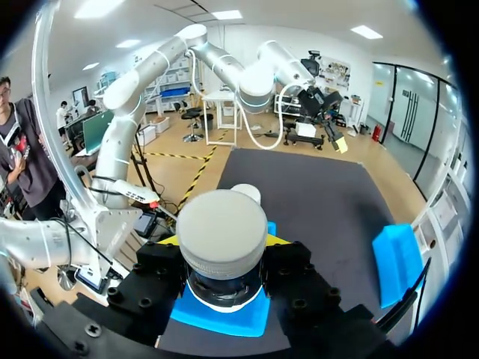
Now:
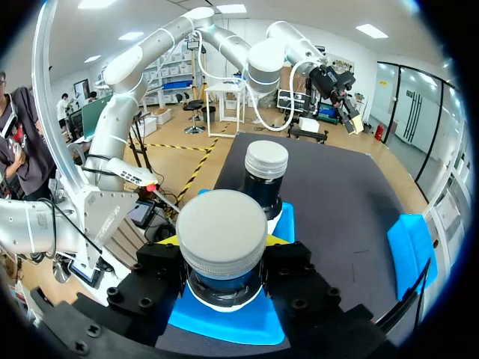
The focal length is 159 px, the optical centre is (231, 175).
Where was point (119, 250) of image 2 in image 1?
[127, 261]
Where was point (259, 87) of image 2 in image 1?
[250, 108]
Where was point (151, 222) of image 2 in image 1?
[153, 232]
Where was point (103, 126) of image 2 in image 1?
[107, 149]
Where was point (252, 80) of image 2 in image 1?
[243, 102]
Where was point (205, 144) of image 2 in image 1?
[203, 153]
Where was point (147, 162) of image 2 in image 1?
[147, 173]
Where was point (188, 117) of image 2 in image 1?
[187, 125]
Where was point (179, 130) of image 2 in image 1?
[178, 138]
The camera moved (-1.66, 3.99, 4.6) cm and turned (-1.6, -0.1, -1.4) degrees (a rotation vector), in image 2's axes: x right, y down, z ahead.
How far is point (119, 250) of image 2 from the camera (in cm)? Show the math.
Match in image 1: (127, 261)
Lens distortion: too large to triangulate
Depth ≈ 35.7 cm
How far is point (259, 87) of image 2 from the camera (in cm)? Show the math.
Match in image 1: (250, 108)
Lens distortion: too large to triangulate
Depth ≈ 42.7 cm
